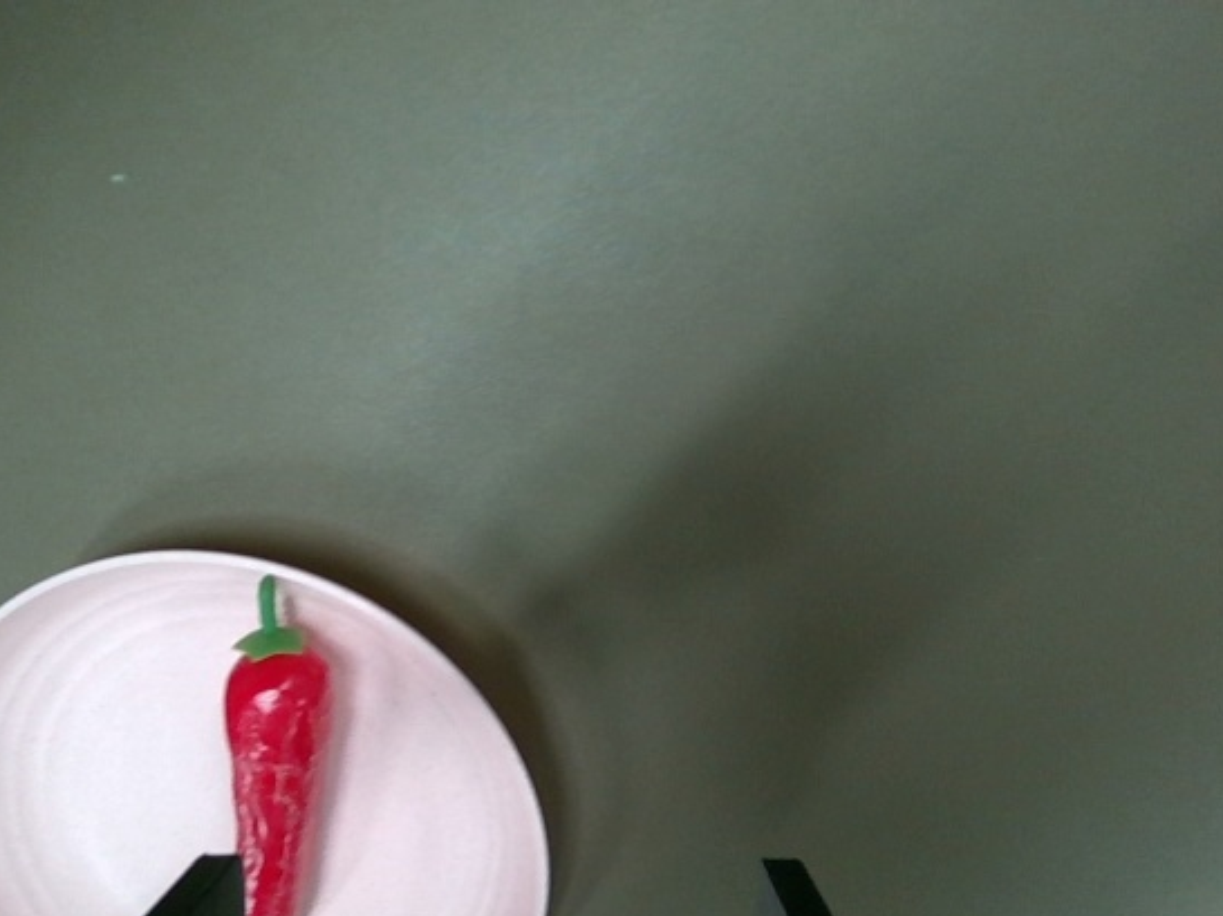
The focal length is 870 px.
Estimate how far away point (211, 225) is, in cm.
23.9
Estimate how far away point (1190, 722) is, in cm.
26.0
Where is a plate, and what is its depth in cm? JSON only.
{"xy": [68, 760], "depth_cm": 27.5}
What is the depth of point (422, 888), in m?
0.282
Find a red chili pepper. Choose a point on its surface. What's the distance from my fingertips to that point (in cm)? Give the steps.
Where the fingertips would meet: at (505, 875), depth ≈ 16.4 cm
Red chili pepper: at (276, 693), depth ≈ 24.3 cm
Ahead = object depth - fingertip depth = 24.3 - 16.4 = 7.9 cm
Right of the fingertips ≈ -6.9 cm
Down from the fingertips ≈ -2.1 cm
Total distance = sqrt(ahead^2 + right^2 + down^2) = sqrt(7.9^2 + (-6.9)^2 + (-2.1)^2) = 10.7 cm
